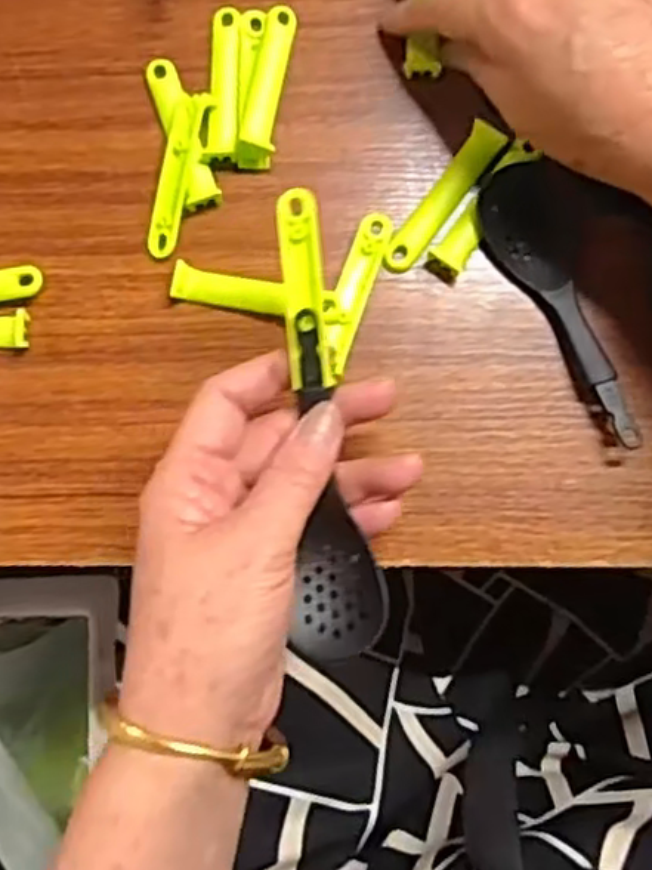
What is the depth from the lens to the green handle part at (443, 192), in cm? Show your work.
Edges: (496, 128), (390, 273)
Real span across the line of sight ≈ 8.0 cm
Apparent span = sqrt((496 - 390)^2 + (273 - 128)^2) = 180 px
Focal length ≈ 940 px
Distance from the camera = focal length * real span / apparent span = 940 * 8.0 / 180 = 41.8 cm
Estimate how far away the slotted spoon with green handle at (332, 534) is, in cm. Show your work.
Edges: (311, 196), (323, 664)
Real span across the line of sight ≈ 18.0 cm
Apparent span = sqrt((323 - 311)^2 + (664 - 196)^2) = 468 px
Distance from the camera = focal length * real span / apparent span = 940 * 18.0 / 468 = 36.2 cm
